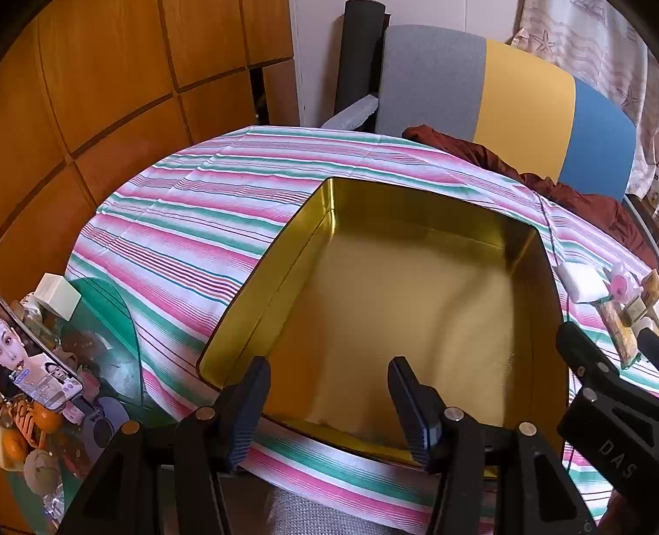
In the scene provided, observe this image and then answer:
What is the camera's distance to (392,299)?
9.86 inches

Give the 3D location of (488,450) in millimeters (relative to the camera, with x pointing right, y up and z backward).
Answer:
(49, -55, -56)

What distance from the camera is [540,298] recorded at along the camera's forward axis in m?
0.202

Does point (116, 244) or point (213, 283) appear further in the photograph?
point (116, 244)

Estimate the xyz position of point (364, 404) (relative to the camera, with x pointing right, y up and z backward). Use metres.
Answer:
(0.028, -0.106, -0.186)

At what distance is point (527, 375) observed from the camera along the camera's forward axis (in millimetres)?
180

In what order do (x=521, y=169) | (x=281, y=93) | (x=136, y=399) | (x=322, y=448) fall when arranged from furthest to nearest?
(x=281, y=93), (x=521, y=169), (x=136, y=399), (x=322, y=448)

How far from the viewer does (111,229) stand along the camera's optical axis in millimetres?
375

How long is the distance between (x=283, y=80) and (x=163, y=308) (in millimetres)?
1216

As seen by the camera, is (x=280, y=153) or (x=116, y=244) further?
(x=280, y=153)

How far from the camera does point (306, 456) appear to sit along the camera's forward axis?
16.0 centimetres

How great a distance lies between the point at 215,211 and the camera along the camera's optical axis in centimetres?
36.5

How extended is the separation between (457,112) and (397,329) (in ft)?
2.934

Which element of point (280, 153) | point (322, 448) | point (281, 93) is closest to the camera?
point (322, 448)

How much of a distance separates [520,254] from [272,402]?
12.46 inches

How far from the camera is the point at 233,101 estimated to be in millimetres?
815

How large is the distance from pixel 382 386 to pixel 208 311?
0.181m

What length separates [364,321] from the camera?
0.237 meters

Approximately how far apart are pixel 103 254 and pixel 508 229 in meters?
0.594

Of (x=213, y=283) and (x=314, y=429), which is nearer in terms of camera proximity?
(x=314, y=429)

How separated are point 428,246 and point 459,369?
0.488 ft

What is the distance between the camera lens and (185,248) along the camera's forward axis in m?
0.316

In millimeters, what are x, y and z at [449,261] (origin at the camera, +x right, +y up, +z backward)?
(135, 8, -279)
